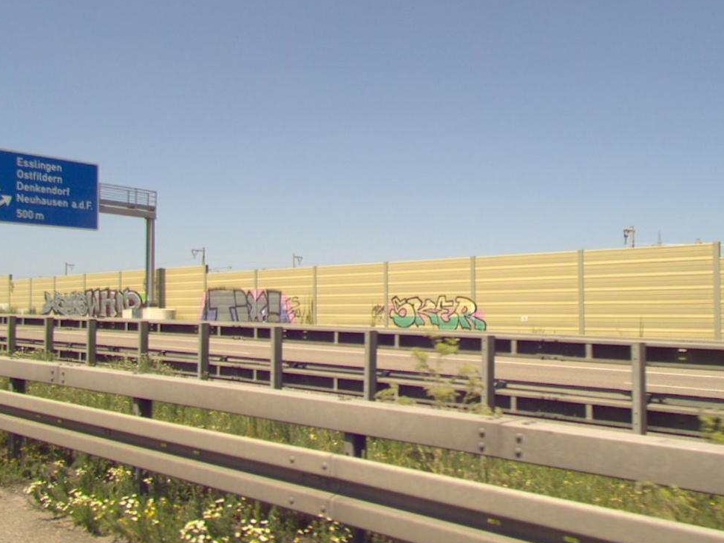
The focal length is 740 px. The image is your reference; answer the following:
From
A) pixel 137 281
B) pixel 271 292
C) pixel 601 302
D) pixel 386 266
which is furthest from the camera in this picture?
pixel 137 281

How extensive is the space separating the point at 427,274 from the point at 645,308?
1008 centimetres

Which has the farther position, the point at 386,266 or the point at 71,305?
the point at 71,305

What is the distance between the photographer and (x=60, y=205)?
43.2 metres

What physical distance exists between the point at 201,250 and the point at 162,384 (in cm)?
6526

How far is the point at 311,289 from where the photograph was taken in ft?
128

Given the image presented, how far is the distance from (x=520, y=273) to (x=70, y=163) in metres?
27.9

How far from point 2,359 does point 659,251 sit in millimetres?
22977

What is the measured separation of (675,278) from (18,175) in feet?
113

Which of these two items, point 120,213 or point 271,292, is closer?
point 271,292

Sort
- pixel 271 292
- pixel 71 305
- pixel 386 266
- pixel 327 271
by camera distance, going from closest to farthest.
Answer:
pixel 386 266, pixel 327 271, pixel 271 292, pixel 71 305

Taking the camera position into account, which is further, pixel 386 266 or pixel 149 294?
pixel 149 294

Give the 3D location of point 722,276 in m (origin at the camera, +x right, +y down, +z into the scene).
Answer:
(12.46, 0.15, 25.43)

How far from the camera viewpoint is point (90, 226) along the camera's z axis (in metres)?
44.5

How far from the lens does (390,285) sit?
35.2 meters

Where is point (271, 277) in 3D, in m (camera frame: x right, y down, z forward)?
(-5.11, 0.30, 41.44)

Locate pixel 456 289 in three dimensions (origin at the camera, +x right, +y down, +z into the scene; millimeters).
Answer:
(4212, 796, 32704)

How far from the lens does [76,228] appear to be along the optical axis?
1728 inches

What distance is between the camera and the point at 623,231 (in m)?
45.3

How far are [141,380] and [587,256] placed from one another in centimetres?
2019

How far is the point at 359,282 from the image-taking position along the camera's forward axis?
36.7 metres

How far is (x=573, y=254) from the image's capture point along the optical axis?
29128mm

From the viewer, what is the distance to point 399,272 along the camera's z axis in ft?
115
